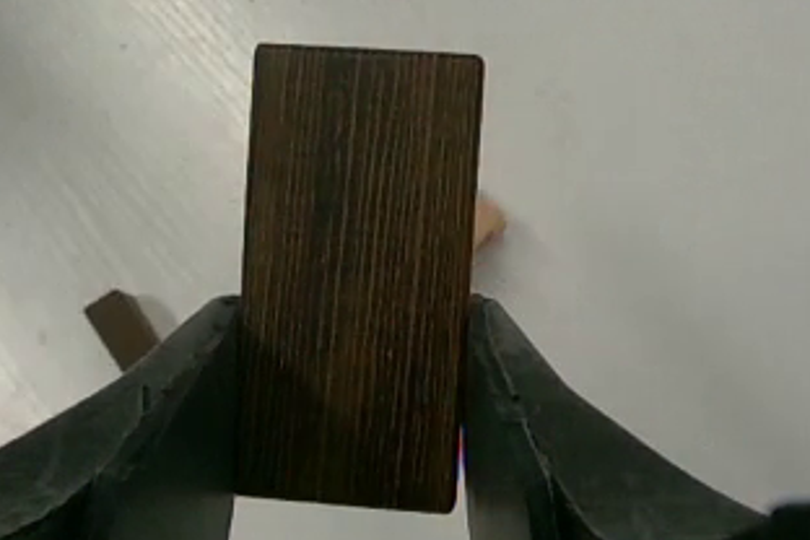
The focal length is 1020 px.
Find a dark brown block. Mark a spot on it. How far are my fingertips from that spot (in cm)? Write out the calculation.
Where the fingertips would meet: at (353, 321), depth ≈ 14.9 cm
Dark brown block: at (359, 136), depth ≈ 13.2 cm
Ahead = object depth − fingertip depth = 13.2 − 14.9 = -1.7 cm
Right of the fingertips ≈ 0.1 cm
Down from the fingertips ≈ -2.6 cm
Straight-line distance = √(ahead² + right² + down²) = √((-1.7)² + 0.1² + (-2.6)²) = 3.1 cm
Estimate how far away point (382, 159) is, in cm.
13.1
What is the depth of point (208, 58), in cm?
41.7
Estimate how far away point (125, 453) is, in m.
0.09
